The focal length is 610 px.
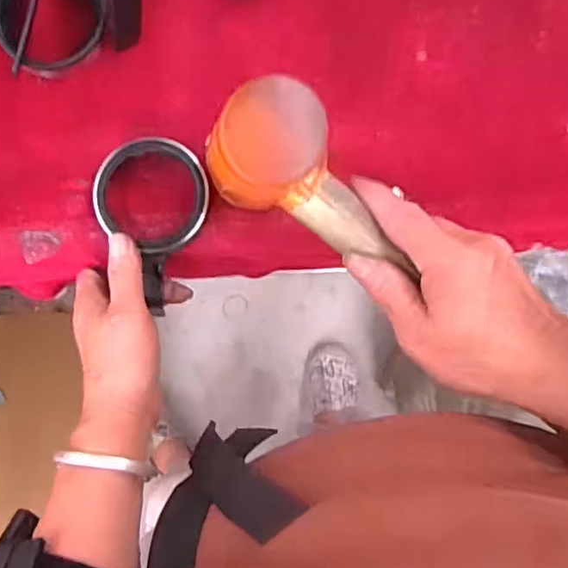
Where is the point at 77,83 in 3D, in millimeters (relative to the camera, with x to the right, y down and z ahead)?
(-138, -129, 387)

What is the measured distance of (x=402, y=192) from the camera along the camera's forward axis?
41.8 cm

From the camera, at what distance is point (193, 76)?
40.7 cm

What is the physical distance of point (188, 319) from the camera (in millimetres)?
1115

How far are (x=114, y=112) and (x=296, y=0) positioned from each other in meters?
0.14

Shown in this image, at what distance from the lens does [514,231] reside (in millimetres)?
447

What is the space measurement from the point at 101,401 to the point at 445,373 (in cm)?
18.1

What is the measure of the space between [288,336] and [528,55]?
0.76 meters

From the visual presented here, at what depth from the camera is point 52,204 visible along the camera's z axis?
0.38m

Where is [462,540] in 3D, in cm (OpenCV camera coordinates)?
(5.3, 8.1, 20.3)

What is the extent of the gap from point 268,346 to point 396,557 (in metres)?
0.92

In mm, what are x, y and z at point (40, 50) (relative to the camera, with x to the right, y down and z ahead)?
(-163, -152, 386)

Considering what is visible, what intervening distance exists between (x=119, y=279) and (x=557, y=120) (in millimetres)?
291

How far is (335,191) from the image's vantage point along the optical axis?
34.1 cm

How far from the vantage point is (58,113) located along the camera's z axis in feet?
1.26

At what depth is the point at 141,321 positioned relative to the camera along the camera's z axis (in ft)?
1.15

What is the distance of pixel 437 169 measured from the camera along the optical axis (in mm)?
432
